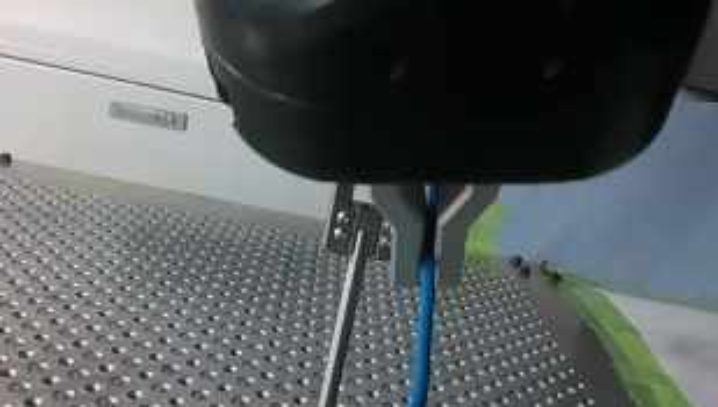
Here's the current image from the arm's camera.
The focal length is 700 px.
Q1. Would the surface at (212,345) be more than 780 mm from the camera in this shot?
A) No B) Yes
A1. A

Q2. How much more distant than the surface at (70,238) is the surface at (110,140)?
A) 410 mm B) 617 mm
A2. B

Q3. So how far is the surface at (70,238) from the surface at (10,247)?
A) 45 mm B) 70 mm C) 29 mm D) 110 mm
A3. A

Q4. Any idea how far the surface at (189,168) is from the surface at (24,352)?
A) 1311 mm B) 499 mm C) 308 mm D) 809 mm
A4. D

